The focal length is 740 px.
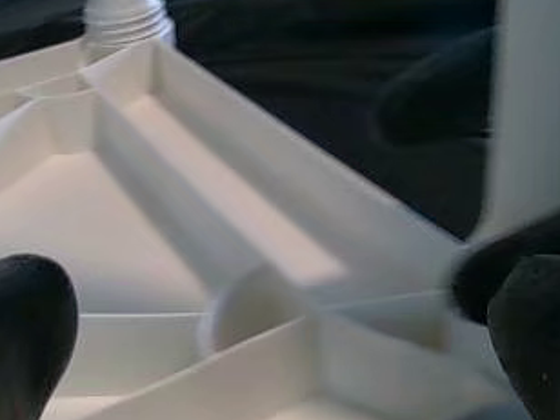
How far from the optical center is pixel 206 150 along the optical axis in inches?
12.33

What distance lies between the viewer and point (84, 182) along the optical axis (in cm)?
30.7

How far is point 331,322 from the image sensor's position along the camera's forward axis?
191 mm

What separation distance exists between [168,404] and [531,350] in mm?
102

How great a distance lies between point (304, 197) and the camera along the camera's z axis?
0.259m

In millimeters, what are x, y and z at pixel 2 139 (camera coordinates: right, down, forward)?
(-121, -31, 316)

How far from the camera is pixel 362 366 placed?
187 mm

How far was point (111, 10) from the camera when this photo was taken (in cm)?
39.1

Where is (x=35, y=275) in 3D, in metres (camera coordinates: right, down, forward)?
(-0.031, 0.008, 0.092)

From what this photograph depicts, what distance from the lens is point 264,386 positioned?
0.187 meters

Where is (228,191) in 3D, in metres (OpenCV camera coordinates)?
(-0.020, -0.007, 0.282)

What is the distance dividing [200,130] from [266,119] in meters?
0.050

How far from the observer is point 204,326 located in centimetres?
20.0

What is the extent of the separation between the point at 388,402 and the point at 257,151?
0.128 meters

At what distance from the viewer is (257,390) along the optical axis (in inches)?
7.31

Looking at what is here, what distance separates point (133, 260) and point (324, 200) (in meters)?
0.069

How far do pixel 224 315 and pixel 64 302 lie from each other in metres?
0.112
